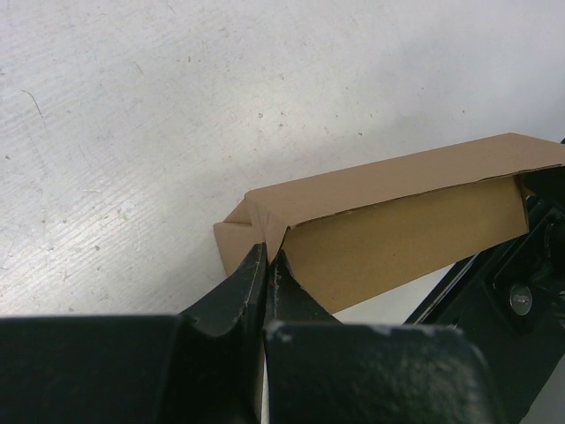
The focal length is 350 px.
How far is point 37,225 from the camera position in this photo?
20.7cm

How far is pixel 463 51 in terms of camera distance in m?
0.35

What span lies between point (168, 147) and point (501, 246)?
1.044 feet

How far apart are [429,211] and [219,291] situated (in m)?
0.16

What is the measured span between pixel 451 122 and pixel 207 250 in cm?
26.0

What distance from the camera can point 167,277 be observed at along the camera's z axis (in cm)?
22.9

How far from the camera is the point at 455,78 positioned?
340mm

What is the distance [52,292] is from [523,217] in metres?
0.31

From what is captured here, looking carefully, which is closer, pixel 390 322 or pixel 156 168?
pixel 156 168

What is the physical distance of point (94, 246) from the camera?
216 millimetres

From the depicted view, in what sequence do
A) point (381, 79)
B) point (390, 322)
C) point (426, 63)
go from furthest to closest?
1. point (426, 63)
2. point (381, 79)
3. point (390, 322)

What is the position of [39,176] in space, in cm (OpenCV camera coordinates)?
(-14.8, -2.4, 21.0)

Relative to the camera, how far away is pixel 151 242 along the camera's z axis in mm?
228

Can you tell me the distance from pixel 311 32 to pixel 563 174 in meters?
0.21

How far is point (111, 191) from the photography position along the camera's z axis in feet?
0.73

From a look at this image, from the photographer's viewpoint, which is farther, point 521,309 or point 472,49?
point 472,49

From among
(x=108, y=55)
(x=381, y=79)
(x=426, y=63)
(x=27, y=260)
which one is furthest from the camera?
(x=426, y=63)

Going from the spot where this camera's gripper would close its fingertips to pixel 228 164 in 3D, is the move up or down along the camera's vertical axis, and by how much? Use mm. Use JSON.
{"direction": "up", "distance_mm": 54}

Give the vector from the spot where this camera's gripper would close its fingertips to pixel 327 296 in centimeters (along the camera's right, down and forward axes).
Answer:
(3.0, 2.5, 3.5)

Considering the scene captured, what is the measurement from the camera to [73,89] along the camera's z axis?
222mm

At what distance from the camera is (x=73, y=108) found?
0.22 m

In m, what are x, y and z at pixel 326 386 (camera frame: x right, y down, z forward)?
(0.004, 0.015, 0.029)

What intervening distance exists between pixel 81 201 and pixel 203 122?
9.6 centimetres

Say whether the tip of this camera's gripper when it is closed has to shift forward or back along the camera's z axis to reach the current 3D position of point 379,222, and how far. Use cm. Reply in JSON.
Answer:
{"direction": "forward", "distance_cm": 4.5}

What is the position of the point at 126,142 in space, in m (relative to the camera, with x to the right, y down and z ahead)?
(-0.102, -0.049, 0.229)

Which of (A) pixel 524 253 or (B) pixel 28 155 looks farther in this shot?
(A) pixel 524 253

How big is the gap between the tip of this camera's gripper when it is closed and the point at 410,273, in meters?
0.10
